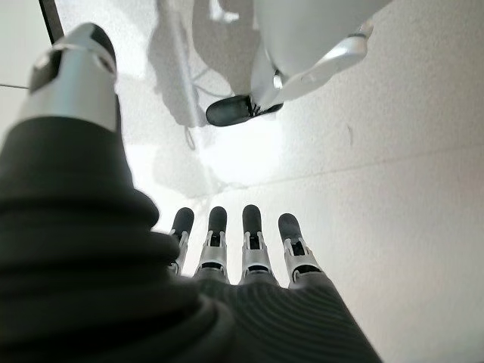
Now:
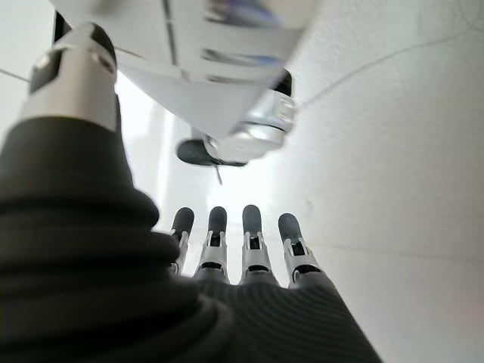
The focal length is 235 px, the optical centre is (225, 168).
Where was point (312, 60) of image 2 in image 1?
out of view
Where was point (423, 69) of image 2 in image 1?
out of view
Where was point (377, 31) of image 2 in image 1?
out of view
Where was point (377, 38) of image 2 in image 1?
out of view
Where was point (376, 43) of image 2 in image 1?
out of view
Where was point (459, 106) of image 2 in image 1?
out of view
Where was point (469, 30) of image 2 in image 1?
out of view
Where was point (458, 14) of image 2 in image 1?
out of view
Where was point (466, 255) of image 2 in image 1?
out of view
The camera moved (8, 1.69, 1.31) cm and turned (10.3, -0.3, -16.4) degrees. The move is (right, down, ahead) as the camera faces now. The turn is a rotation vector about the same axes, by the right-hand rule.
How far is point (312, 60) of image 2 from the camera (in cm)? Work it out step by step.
Match in image 1: out of view, so can't triangulate
Estimated depth ≈ 58.0 cm
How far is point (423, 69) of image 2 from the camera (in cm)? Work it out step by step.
Match in image 1: out of view, so can't triangulate
Estimated depth ≈ 58.3 cm
